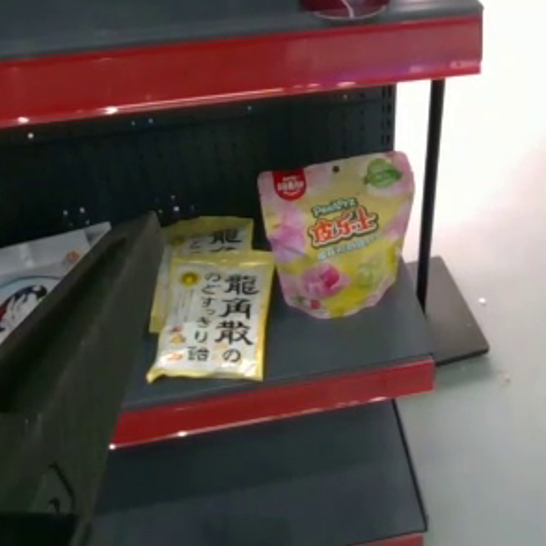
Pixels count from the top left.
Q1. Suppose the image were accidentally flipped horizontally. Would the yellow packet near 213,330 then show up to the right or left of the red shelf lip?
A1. left

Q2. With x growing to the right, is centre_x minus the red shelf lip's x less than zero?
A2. no

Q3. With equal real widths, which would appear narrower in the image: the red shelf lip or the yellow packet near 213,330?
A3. the yellow packet

